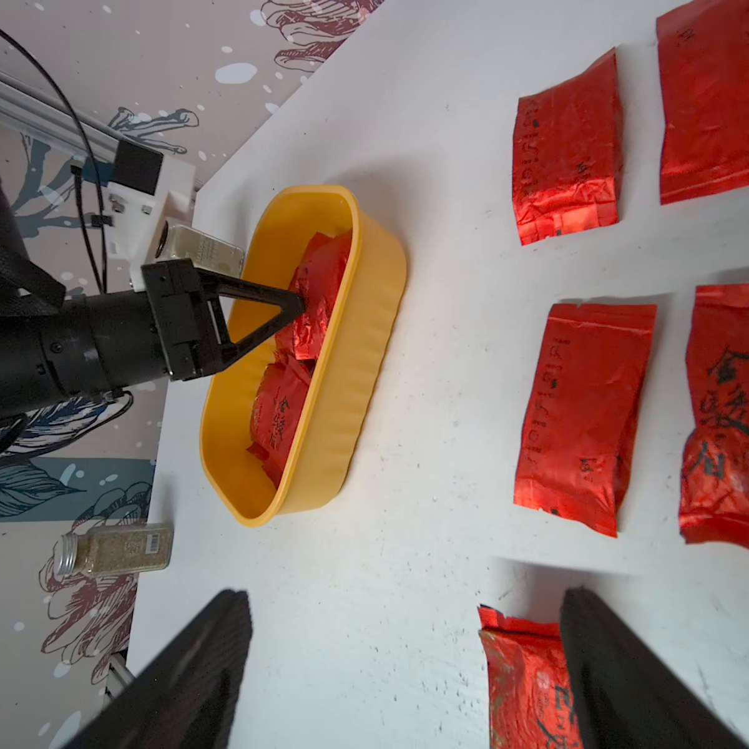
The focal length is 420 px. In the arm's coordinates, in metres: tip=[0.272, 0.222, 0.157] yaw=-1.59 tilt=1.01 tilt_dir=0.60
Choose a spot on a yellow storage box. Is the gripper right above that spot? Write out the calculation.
Yellow storage box: pixel (352, 388)
Going straight down, the gripper lands at: (616, 559)
Offset right in the picture ≈ -0.158 m
Offset up in the picture ≈ 0.099 m
Picture right, in the arm's axes = (cos(yaw), sin(yaw)) = (cos(-1.59), sin(-1.59)) = (-0.019, -1.000)
Picture up, in the arm's axes = (-sin(yaw), cos(yaw)) = (1.000, -0.019)
Move = offset right × picture right + offset up × picture up = -0.158 × (-0.019, -1.000) + 0.099 × (1.000, -0.019) = (0.102, 0.156) m
New position = tip + move = (0.272, 0.222) + (0.102, 0.156) = (0.374, 0.378) m
Length of the move = √(0.102² + 0.156²) = 0.186 m
Lined up (within 0.02 m)? 0.186 ≥ 0.02, so no
